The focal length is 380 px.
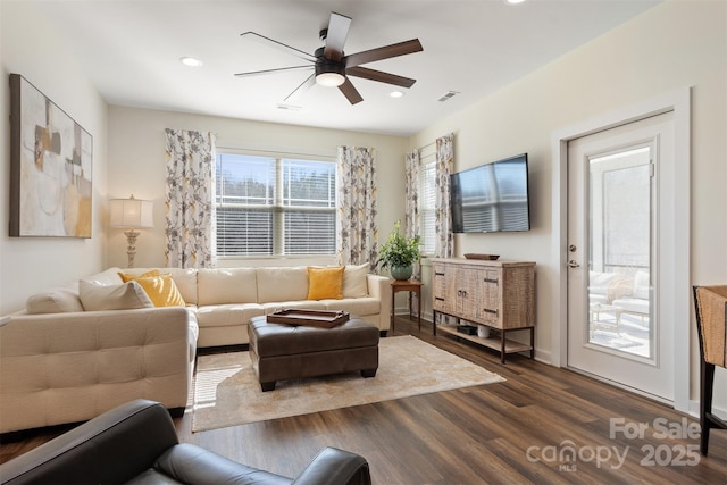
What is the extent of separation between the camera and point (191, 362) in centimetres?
280

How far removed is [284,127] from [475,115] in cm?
262

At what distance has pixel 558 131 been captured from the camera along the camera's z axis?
3.47 metres

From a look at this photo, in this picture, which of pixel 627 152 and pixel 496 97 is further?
pixel 496 97

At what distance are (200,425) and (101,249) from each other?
302cm

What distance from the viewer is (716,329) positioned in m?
1.91

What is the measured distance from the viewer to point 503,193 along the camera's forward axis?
3967 mm

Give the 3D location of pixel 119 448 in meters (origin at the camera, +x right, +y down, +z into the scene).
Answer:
(-0.76, 0.64, 1.18)

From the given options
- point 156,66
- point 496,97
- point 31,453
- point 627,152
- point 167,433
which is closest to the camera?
point 31,453

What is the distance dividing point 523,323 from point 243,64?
3588mm

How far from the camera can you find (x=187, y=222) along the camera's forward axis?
483 centimetres

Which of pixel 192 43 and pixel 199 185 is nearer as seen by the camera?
pixel 192 43

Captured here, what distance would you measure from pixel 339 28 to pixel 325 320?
2134 millimetres

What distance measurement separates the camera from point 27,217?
250 centimetres

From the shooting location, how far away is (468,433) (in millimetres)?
2244

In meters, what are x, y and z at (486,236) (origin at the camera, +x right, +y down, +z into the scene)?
(1.45, -0.07, 4.48)

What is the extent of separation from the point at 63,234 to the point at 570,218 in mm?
4330

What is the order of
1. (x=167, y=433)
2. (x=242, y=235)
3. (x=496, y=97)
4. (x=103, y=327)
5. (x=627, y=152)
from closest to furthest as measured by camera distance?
(x=167, y=433) < (x=103, y=327) < (x=627, y=152) < (x=496, y=97) < (x=242, y=235)

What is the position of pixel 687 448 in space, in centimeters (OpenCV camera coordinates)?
(177, 112, 207)

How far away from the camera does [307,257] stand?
18.3ft

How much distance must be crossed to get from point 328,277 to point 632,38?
3.66 m

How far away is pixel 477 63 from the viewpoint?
139 inches

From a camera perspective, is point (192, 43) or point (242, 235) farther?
point (242, 235)
